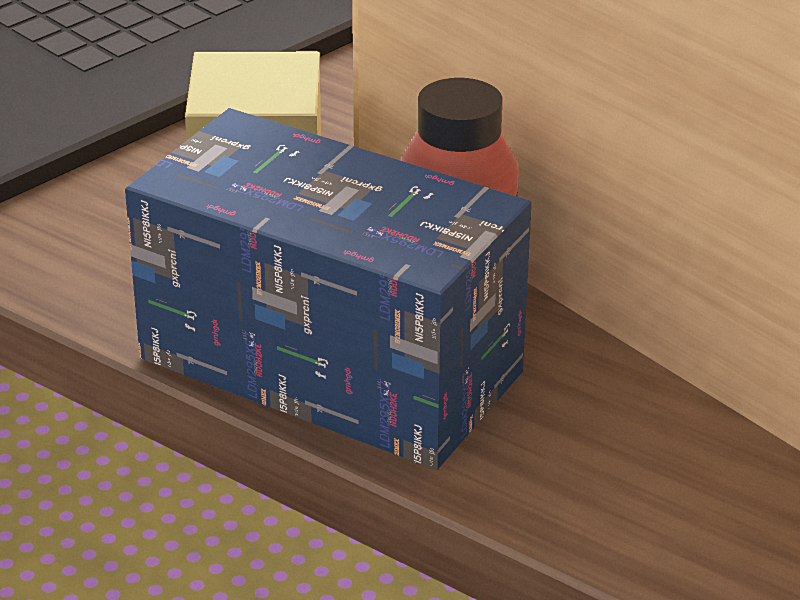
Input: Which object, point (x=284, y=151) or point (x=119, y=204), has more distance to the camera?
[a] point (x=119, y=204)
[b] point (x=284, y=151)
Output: a
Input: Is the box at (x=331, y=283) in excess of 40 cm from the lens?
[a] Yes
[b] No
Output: a
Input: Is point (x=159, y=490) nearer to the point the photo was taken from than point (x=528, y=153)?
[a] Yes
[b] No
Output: b
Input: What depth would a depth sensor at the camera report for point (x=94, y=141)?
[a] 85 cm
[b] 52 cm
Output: a
